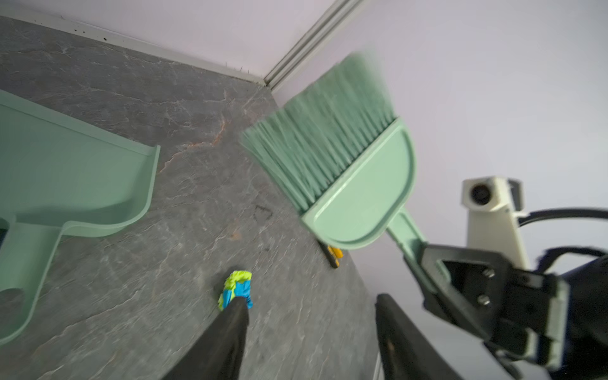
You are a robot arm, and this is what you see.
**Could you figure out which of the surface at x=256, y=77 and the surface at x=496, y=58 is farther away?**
The surface at x=256, y=77

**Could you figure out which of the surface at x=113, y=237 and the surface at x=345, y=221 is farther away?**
The surface at x=113, y=237

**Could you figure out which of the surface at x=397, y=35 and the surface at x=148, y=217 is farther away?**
The surface at x=397, y=35

